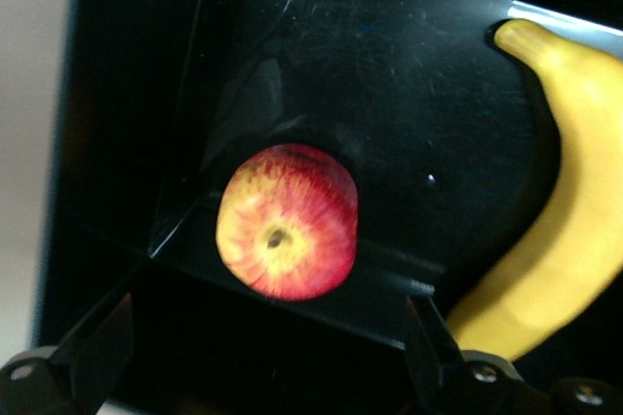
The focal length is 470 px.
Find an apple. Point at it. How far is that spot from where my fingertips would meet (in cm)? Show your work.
Where the fingertips would meet: pixel (268, 320), depth ≈ 16.4 cm
Apple: pixel (287, 222), depth ≈ 20.5 cm
Forward = object depth - fingertip depth = 20.5 - 16.4 = 4.1 cm
Right of the fingertips ≈ 0.6 cm
Down from the fingertips ≈ -2.8 cm
Total distance = sqrt(forward^2 + right^2 + down^2) = sqrt(4.1^2 + 0.6^2 + (-2.8)^2) = 5.0 cm
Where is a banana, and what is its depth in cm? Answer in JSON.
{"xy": [589, 186], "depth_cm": 21.2}
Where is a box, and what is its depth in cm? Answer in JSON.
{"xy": [151, 30], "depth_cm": 21.6}
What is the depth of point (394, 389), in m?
0.257
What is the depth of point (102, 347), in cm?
12.8
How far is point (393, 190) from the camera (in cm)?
26.2
